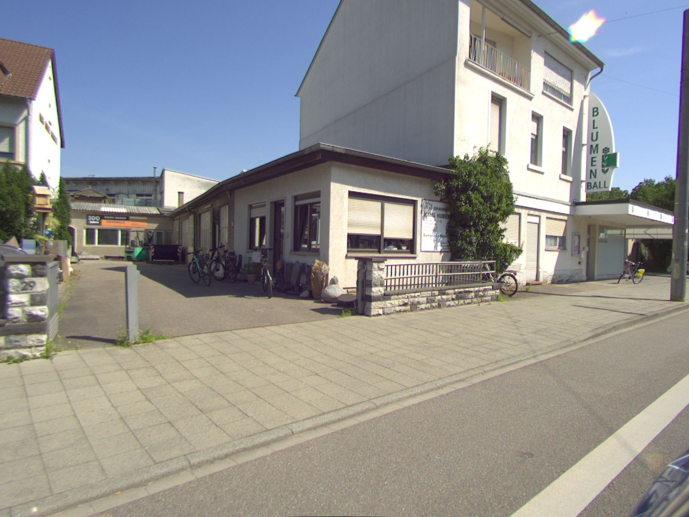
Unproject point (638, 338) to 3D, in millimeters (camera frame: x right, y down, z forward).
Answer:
(5263, 1378, 7760)

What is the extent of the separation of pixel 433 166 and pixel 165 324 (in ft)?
27.0

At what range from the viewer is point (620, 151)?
62.4 ft

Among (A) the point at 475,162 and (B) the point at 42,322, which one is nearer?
(B) the point at 42,322

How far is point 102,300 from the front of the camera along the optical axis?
9057 mm

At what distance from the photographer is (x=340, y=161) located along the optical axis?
1037 centimetres

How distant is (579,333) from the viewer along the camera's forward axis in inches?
310

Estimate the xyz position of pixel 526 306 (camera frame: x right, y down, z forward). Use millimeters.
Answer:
(4480, 1145, 10595)

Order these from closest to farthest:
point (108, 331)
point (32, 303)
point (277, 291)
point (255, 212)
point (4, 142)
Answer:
point (108, 331) → point (32, 303) → point (277, 291) → point (255, 212) → point (4, 142)

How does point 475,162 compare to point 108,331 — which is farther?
point 475,162

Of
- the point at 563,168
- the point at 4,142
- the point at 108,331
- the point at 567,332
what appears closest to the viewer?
the point at 108,331

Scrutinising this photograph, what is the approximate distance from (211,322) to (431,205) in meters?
7.79

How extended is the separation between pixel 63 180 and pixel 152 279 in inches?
1372

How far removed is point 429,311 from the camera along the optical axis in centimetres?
933

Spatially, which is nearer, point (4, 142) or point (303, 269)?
point (303, 269)

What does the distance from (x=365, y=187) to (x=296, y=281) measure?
9.97ft

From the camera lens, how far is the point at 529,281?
55.0ft

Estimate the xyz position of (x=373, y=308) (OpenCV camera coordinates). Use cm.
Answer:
(58, 96, 856)

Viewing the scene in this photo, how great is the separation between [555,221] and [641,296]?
478 centimetres

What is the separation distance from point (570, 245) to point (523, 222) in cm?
416

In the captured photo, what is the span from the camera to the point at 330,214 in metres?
10.3

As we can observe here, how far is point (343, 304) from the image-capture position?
833 cm

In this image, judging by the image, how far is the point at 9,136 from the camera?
20.9 meters
